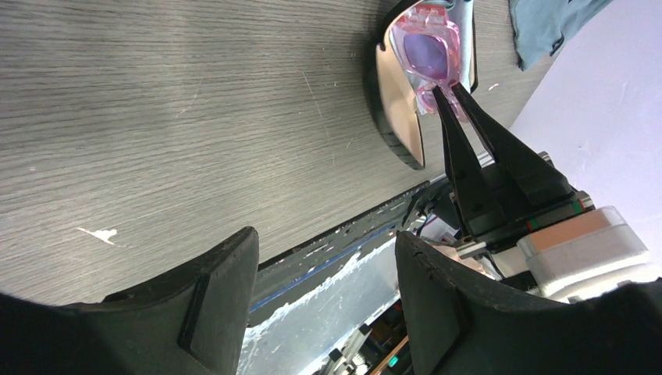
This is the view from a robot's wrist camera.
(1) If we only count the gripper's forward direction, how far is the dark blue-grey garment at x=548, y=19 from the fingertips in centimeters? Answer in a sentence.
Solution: Along where the gripper points, the separation between its tips and the dark blue-grey garment is 34.9 cm.
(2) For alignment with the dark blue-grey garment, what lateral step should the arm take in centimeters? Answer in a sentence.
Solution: The TCP must translate sideways to align with the dark blue-grey garment, by 27.5 cm to the right.
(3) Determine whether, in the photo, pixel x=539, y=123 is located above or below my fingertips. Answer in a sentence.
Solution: Pixel x=539, y=123 appears above the fingertips in the photo.
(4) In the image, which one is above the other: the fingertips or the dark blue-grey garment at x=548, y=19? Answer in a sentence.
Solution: The dark blue-grey garment at x=548, y=19 appears above the fingertips in the image.
